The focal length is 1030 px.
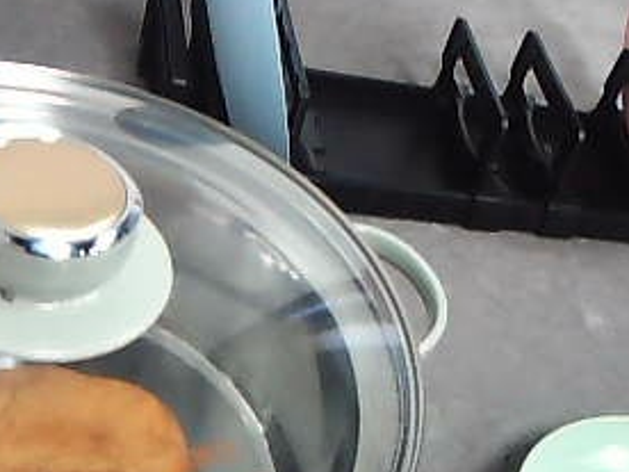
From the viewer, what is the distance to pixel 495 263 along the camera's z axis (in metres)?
0.620

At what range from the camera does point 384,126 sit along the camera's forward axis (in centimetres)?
68.1

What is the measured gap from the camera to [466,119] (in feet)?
2.173

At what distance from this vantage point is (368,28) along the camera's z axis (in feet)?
2.550

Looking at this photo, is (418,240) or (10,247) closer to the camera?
(10,247)

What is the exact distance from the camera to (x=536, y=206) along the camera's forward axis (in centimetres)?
63.5

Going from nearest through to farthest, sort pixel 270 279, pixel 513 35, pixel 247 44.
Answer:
pixel 270 279
pixel 247 44
pixel 513 35

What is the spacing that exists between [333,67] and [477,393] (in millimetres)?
283

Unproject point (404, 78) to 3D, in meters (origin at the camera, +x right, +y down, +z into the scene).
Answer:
(0.064, -0.111, 0.740)

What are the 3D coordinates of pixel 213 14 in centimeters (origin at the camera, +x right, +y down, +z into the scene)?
(-4.6, -10.1, 49.2)

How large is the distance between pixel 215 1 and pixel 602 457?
0.291 meters

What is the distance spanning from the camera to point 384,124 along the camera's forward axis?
2.234 ft

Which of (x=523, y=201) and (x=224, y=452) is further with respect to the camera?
(x=523, y=201)

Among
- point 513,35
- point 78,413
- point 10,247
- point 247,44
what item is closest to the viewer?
point 10,247

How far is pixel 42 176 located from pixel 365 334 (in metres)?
0.128

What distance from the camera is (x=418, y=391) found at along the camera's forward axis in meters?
0.339

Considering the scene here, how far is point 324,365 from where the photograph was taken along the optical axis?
14.71 inches

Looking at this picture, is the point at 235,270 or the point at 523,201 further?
the point at 523,201

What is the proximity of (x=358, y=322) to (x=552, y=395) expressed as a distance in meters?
0.227

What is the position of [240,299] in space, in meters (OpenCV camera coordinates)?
(-0.029, 0.025, 0.412)

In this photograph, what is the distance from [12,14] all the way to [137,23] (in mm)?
76

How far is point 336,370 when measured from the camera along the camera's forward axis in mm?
366

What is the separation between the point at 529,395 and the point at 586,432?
0.157 feet
